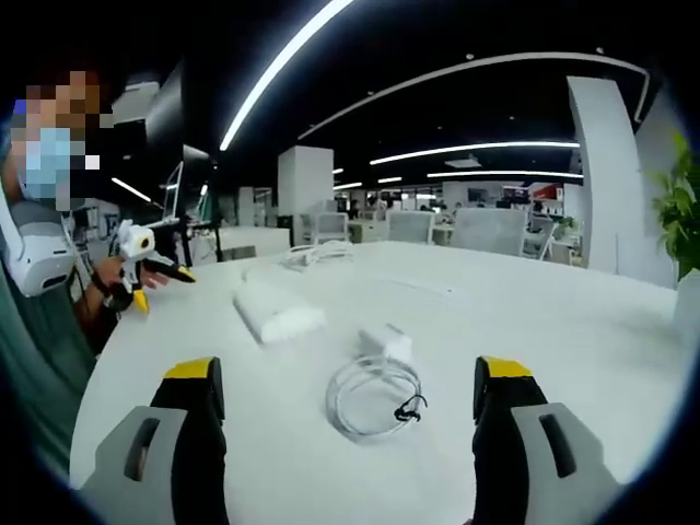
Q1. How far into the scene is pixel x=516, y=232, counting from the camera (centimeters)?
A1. 86.7 cm

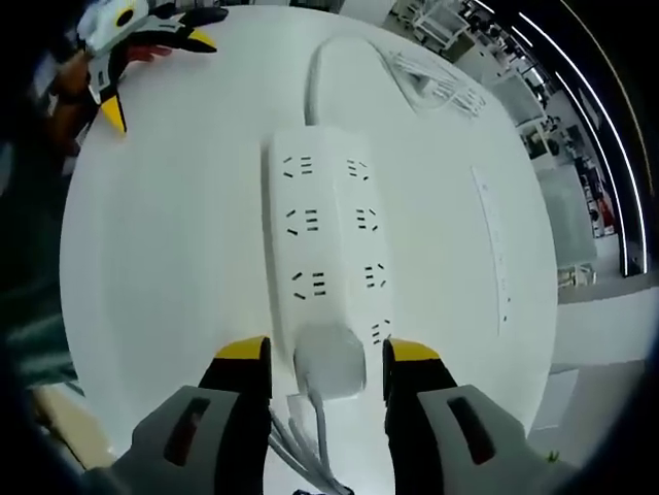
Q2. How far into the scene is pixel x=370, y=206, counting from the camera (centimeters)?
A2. 17.8 cm

